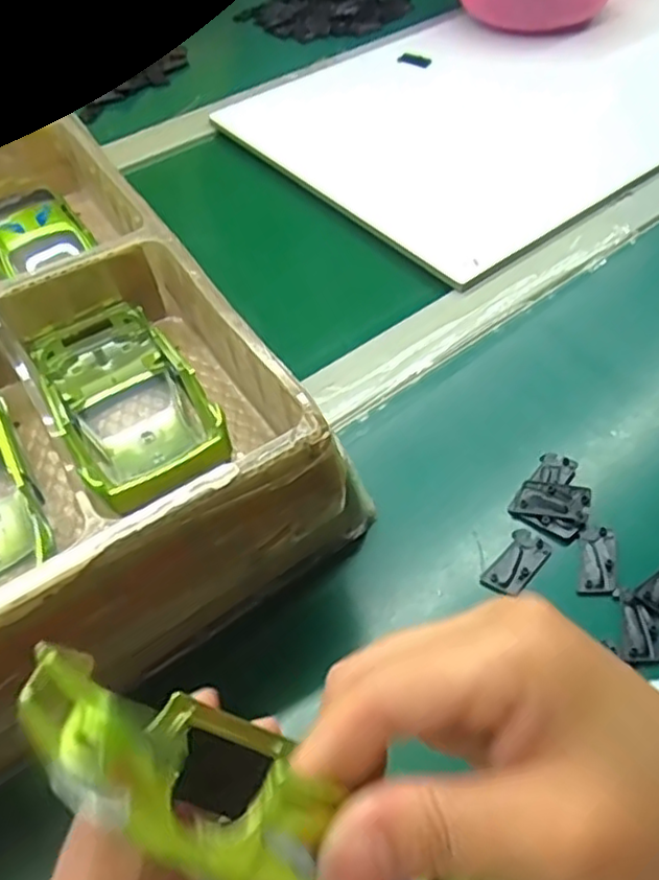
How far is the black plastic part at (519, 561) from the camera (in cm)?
31.5
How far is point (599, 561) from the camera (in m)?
0.312
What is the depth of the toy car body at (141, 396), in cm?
30.1
